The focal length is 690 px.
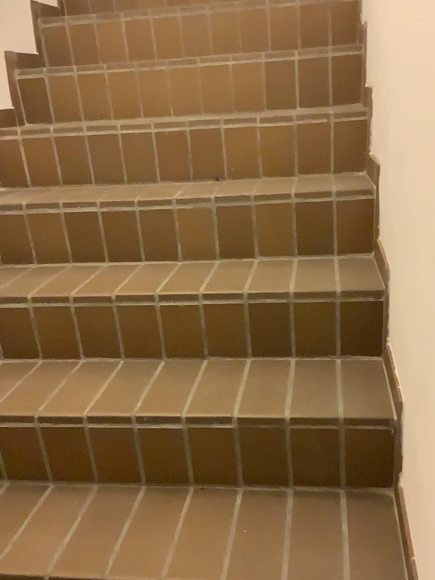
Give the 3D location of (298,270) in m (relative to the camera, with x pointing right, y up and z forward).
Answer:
(0.20, 0.05, 1.71)

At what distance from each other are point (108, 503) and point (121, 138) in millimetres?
1149

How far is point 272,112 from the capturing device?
2.11 m

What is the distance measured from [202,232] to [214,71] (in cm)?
74

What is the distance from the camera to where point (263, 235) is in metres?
1.84

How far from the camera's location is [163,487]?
1466mm

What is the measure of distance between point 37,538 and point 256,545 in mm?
427

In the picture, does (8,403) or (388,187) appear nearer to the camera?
(388,187)

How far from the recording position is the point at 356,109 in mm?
2110

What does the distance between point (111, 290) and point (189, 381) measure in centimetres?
31

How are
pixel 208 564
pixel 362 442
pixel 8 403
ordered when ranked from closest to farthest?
1. pixel 208 564
2. pixel 362 442
3. pixel 8 403

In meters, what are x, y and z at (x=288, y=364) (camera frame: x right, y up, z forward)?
(0.17, -0.18, 1.61)

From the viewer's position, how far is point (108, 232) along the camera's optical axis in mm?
1899

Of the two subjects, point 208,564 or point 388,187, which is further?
point 388,187

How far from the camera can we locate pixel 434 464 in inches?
35.0

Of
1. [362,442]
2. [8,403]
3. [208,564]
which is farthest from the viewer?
[8,403]

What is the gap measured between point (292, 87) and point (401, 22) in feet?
3.37

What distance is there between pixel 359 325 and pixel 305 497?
423mm

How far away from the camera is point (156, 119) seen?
2.12 meters

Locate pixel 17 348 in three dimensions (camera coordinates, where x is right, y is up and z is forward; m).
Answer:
(-0.51, -0.15, 1.74)

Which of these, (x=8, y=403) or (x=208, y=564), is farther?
(x=8, y=403)

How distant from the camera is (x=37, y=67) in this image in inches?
96.1

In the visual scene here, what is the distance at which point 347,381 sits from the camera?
4.94 feet
